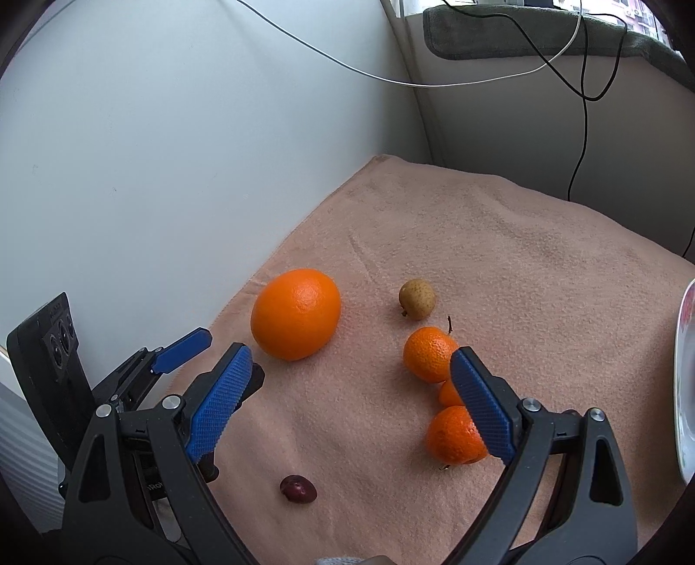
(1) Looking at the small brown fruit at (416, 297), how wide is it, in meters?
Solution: 0.026 meters
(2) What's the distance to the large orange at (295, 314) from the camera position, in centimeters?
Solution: 18.0 centimeters
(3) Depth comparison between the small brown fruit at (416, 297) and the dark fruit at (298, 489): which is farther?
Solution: The small brown fruit
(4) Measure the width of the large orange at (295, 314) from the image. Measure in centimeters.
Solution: 6.4 centimeters
